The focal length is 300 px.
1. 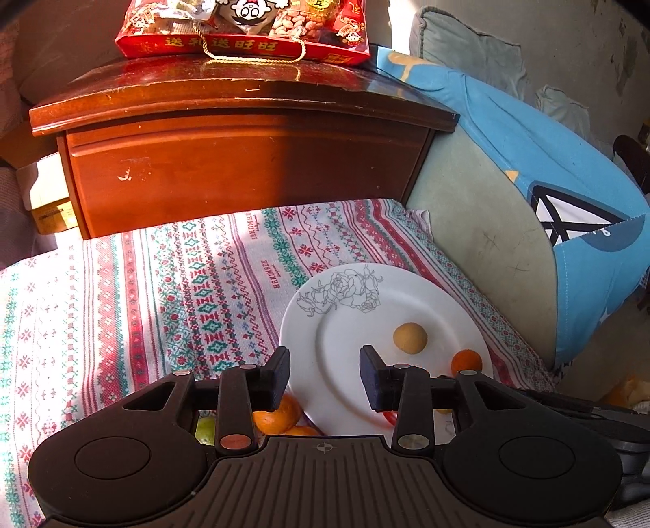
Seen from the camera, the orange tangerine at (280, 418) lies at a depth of 18.3 centimetres.
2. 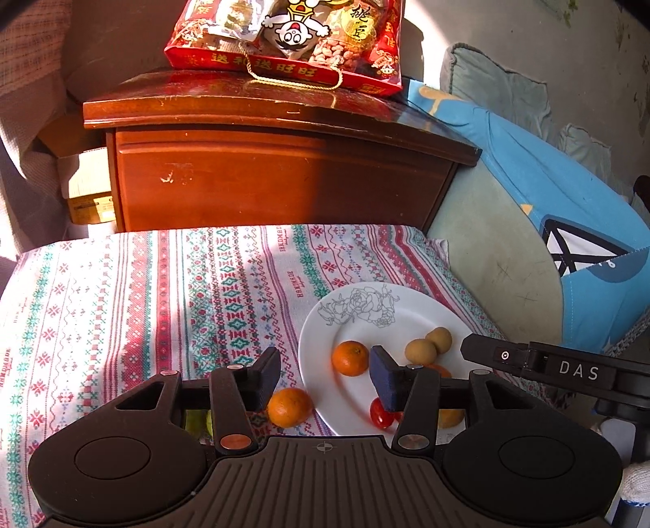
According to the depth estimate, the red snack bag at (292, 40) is 36.2 centimetres from the camera.
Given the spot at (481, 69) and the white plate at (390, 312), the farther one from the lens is the spot at (481, 69).
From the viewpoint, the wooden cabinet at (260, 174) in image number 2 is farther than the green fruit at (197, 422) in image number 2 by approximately 14.9 centimetres.
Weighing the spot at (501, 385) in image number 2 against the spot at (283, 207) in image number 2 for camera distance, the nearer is the spot at (501, 385) in image number 2.
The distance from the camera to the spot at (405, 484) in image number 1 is 4.7 centimetres.
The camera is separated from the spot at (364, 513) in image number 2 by 4.0 centimetres.
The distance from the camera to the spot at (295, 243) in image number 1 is 33.4 centimetres.
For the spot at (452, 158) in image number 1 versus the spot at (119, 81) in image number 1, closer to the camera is the spot at (119, 81) in image number 1.
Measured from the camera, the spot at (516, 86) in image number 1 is 60.3 centimetres away.
